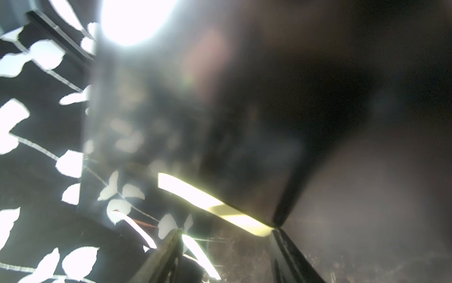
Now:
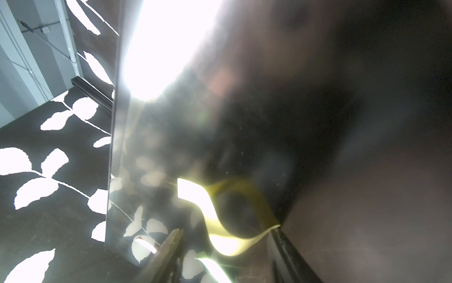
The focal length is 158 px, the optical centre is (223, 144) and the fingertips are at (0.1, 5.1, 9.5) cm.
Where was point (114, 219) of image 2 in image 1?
[87, 184]
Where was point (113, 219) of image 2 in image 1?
[86, 183]
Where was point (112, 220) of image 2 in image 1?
[85, 184]
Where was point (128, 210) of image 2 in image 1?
[103, 174]
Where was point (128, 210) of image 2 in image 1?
[102, 174]
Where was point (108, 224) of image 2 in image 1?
[81, 188]
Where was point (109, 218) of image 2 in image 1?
[82, 182]
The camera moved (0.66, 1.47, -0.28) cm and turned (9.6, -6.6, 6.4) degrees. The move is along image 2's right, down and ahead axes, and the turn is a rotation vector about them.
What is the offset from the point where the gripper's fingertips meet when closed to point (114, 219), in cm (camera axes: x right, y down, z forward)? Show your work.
In image 1: (87, 184)
Lens distortion: small
Without the rotation = (87, 184) rotated by (-9.6, 6.6, -6.4) degrees = (115, 223)
Disparity in y = 223 - 219 = 4 px, too small to triangulate
Depth ≈ 20.1 cm
Right of the camera ≈ -13.9 cm
Down from the camera ≈ 8.9 cm
From the fingertips = (right, down, depth) - fingertips = (-13.9, 8.9, 20.1) - (0.1, 5.1, 9.5) = (-14.0, 3.8, 10.6) cm
Would the fingertips close on that exact spot? no
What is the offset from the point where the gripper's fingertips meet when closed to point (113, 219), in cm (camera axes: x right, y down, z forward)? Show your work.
In image 1: (86, 183)
Lens distortion: small, but non-square pixels can throw off triangulation
Depth ≈ 20.0 cm
Right of the camera ≈ -14.0 cm
Down from the camera ≈ 8.8 cm
From the fingertips = (right, down, depth) - fingertips = (-14.0, 8.8, 20.0) - (0.1, 5.1, 9.5) = (-14.1, 3.7, 10.5) cm
Would the fingertips close on that exact spot? no
